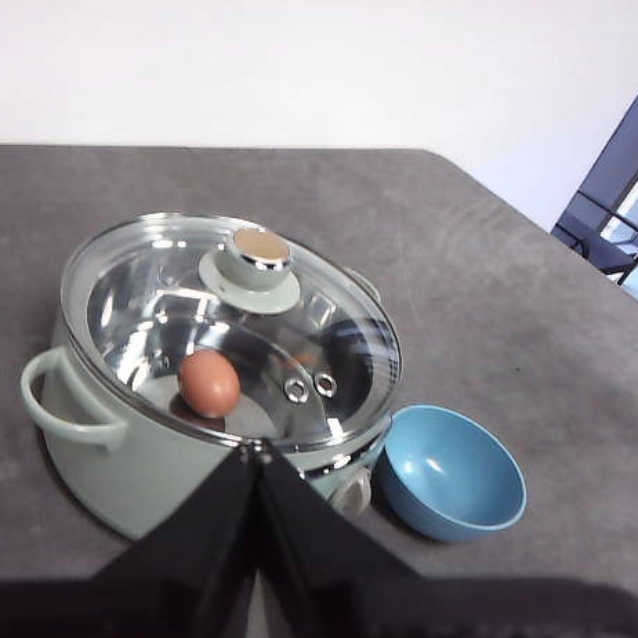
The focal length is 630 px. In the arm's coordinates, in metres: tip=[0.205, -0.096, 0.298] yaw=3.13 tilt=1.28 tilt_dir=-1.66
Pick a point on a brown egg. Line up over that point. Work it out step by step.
Brown egg: at (207, 383)
Spot straight below the gripper: below the picture
Gap right in the picture: about 0.021 m
Gap up in the picture: about 0.259 m
Picture right, in the arm's axes = (cos(yaw), sin(yaw)) = (cos(3.13), sin(3.13)) = (-1.000, 0.012)
Picture up, in the arm's axes = (-sin(yaw), cos(yaw)) = (-0.012, -1.000)
Move = gap right * picture right + gap up * picture up = 0.021 * (-1.000, 0.012) + 0.259 * (-0.012, -1.000) = (-0.024, -0.259) m
Target = tip + move = (0.205, -0.096) + (-0.024, -0.259) = (0.181, -0.355) m
Length of the move = sqrt((-0.024)^2 + (-0.259)^2) = 0.260 m
Lined up before the move (within 0.02 m)? 0.260 >= 0.02, so no
